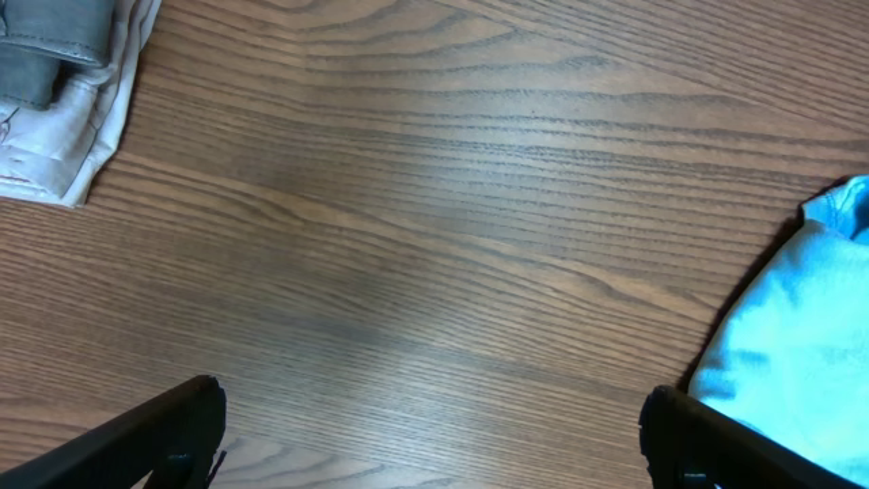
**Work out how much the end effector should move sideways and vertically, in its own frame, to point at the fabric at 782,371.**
Right by 22.5 cm, down by 12.5 cm.

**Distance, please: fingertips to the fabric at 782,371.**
29.7 cm.

